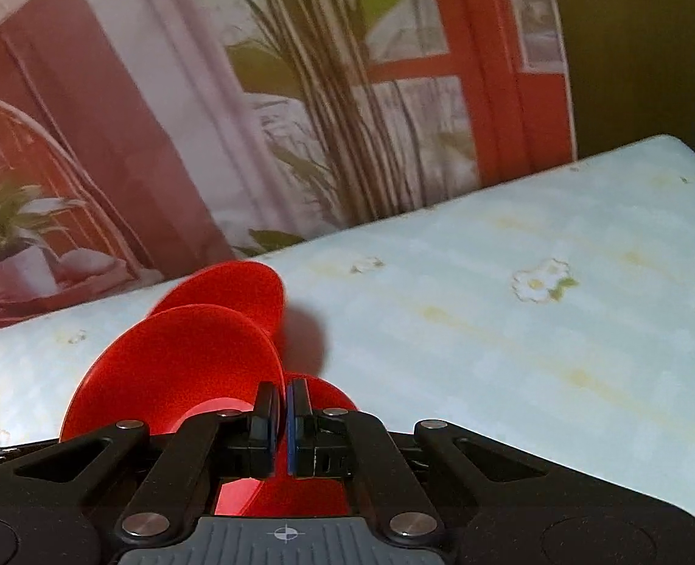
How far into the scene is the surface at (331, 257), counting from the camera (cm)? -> 39.7
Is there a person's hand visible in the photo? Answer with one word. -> No
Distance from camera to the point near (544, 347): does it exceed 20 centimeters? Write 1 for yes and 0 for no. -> 1
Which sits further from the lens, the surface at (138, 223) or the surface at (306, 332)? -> surface at (138, 223)
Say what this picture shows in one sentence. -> A black gripper is in front of some red, rounded, cup- or bowl-like objects on a pale surface with a floral pattern.
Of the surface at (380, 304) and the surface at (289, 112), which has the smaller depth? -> surface at (380, 304)
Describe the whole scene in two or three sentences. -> A black two-fingered gripper reaches in from the bottom of the view, with several red, rounded, open objects just beyond it. They rest on a pale blue and white surface decorated with small flowers. Behind it is a colourful printed backdrop showing plants and reddish frames, with a dark area at the upper right.
